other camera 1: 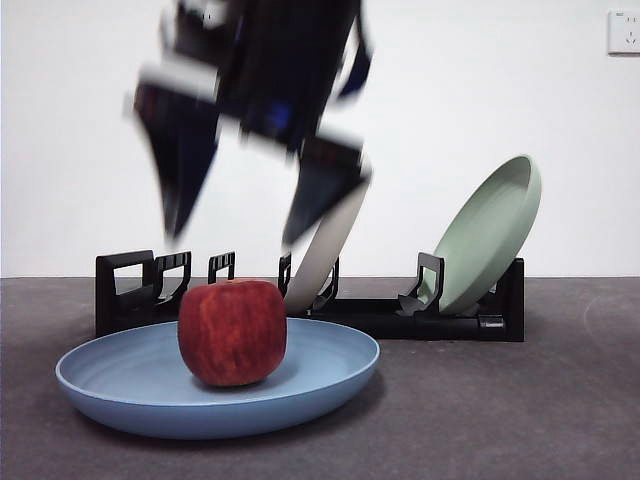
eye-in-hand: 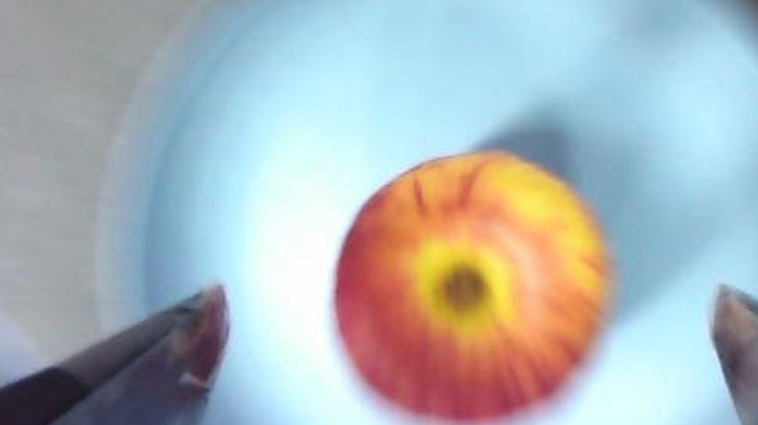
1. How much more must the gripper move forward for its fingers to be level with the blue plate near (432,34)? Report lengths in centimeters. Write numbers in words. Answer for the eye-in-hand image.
ten centimetres
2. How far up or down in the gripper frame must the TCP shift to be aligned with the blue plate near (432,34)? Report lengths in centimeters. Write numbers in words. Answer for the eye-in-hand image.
three centimetres up
